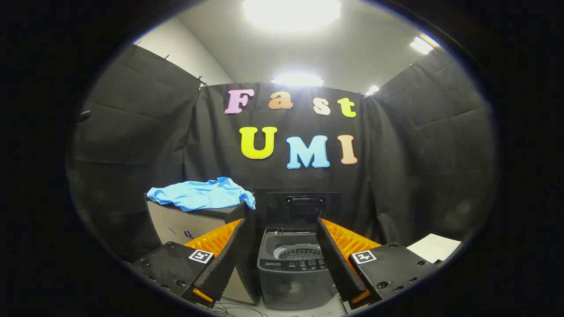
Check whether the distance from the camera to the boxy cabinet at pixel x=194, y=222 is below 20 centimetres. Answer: No
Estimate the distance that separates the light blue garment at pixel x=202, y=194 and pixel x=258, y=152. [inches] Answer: 30.3 inches
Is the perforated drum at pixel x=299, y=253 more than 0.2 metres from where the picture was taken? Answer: Yes
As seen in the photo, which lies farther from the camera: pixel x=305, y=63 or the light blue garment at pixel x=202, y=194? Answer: Pixel x=305, y=63
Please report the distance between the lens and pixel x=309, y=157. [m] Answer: 1.171 metres
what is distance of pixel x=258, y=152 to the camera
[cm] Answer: 115.3 centimetres
